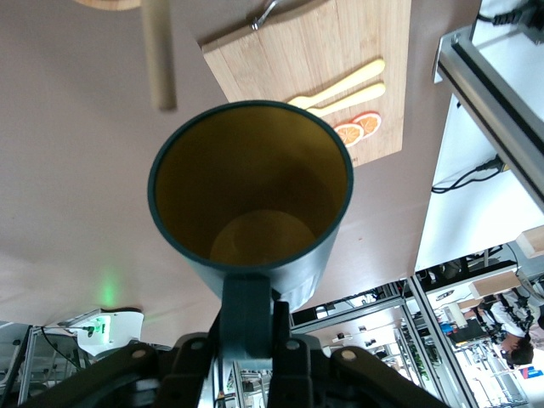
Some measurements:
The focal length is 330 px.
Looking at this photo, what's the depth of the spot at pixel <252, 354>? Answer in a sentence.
From where the picture was taken, the spot at pixel <252, 354> is about 0.118 m away.
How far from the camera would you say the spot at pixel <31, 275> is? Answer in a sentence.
From the viewpoint of this photo, the spot at pixel <31, 275> is 0.716 m away.
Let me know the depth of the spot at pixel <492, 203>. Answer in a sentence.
In camera coordinates, the spot at pixel <492, 203> has a depth of 0.999 m.
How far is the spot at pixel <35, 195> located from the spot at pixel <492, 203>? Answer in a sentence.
The straight-line distance between the spot at pixel <35, 195> and the spot at pixel <492, 203> is 1.151 m.
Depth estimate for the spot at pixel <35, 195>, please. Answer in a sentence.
The photo places the spot at pixel <35, 195> at a depth of 0.513 m.
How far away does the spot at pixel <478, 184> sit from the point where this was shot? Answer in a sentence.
From the viewpoint of this photo, the spot at pixel <478, 184> is 0.856 m away.
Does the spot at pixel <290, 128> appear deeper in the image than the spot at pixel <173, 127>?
no
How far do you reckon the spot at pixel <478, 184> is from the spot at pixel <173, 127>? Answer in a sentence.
The estimated distance from the spot at pixel <173, 127> to the spot at pixel <478, 184> is 0.782 m.
